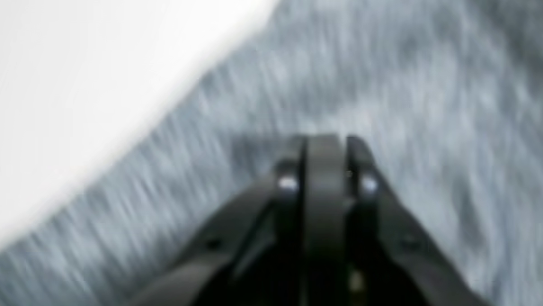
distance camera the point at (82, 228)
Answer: 158 mm
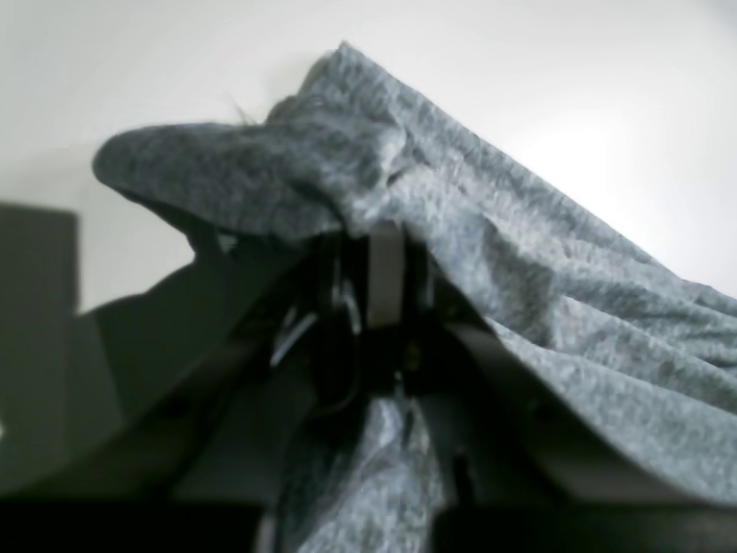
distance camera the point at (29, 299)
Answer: 133 mm
